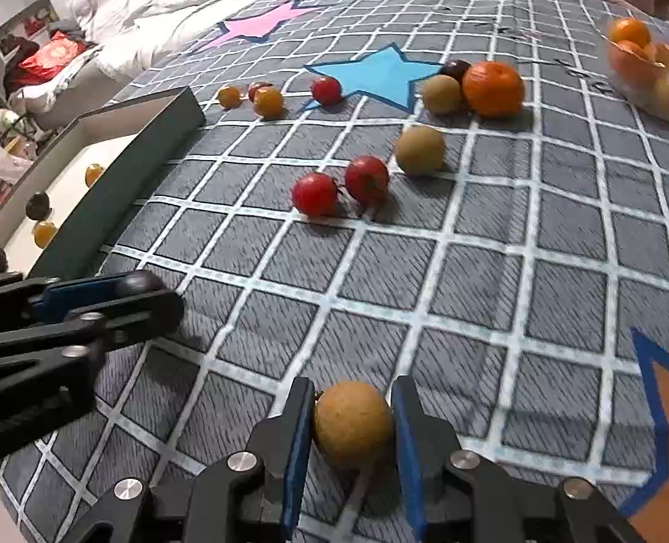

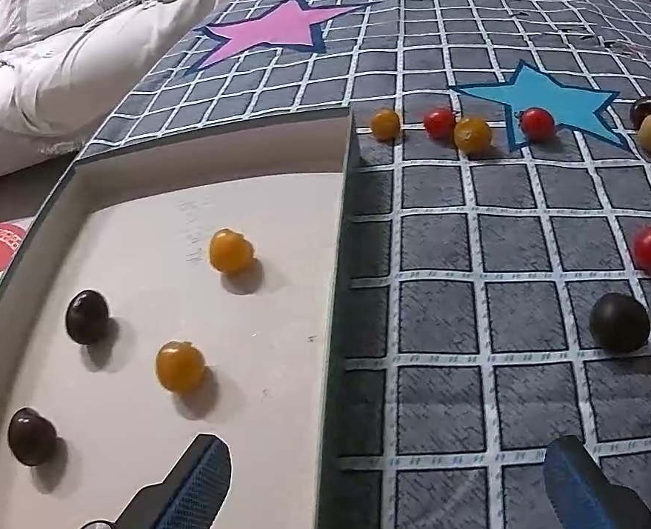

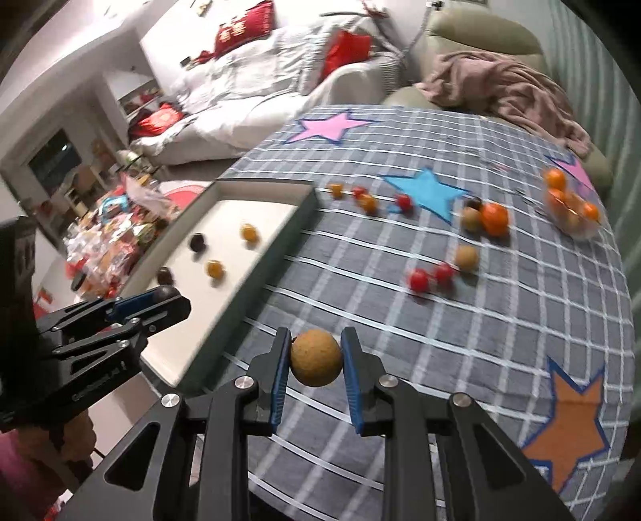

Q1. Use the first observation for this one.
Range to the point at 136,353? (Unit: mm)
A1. 167 millimeters

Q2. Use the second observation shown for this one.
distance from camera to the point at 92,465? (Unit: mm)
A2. 175 millimeters

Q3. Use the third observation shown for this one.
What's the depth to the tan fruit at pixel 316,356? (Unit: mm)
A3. 100 millimeters

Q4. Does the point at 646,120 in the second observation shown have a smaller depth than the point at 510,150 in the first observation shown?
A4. Nope

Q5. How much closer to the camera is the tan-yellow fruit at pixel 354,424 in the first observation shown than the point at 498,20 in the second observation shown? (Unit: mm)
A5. 301 millimeters

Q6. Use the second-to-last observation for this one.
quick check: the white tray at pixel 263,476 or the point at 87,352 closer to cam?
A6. The white tray at pixel 263,476

